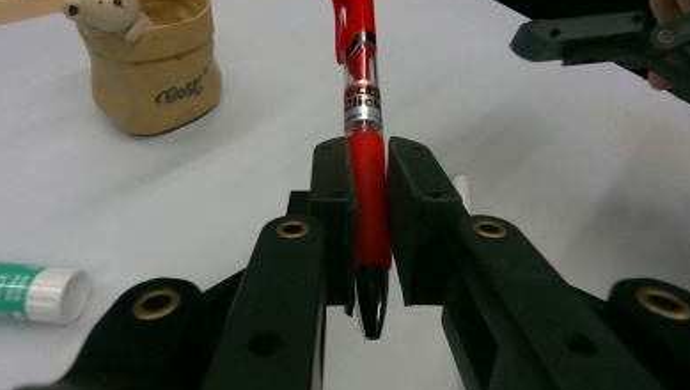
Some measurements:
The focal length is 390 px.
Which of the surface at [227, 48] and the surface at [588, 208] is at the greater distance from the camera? The surface at [227, 48] is the more distant one.
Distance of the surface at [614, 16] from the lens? 0.144 m from the camera.
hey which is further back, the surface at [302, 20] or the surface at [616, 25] That would be the surface at [302, 20].
